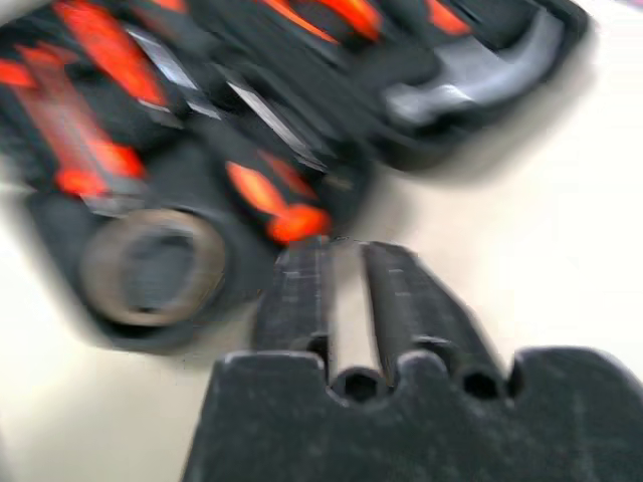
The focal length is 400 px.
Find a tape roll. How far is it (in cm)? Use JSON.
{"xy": [108, 261], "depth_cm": 16.5}
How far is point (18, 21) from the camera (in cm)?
24.3
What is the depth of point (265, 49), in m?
0.216
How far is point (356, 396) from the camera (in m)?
0.061
